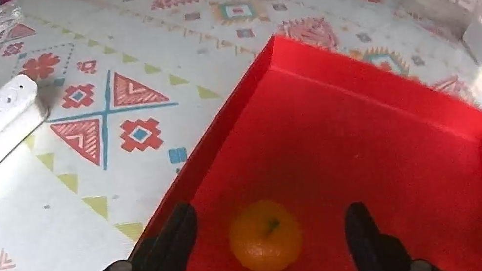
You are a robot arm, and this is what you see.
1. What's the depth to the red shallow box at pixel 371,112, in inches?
9.4 in
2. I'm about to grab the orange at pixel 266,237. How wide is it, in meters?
0.034 m
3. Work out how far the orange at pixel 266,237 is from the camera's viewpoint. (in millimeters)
126 mm
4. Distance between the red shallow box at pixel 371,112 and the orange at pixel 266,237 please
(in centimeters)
15.3 cm
